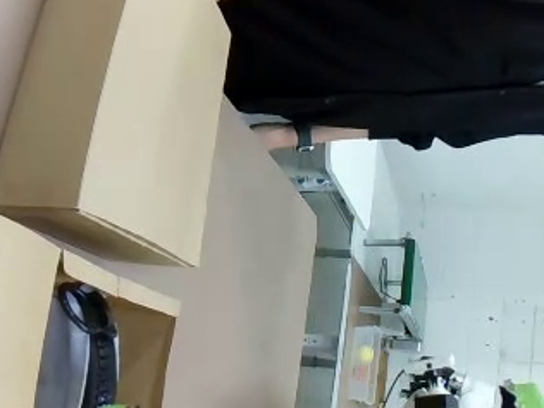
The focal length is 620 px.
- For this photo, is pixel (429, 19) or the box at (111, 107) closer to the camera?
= box at (111, 107)
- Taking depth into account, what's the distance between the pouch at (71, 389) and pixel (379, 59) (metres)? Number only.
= 0.587
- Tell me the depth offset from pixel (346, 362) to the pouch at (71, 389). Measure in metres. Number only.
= -1.791
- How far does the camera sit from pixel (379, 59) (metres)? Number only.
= 0.805
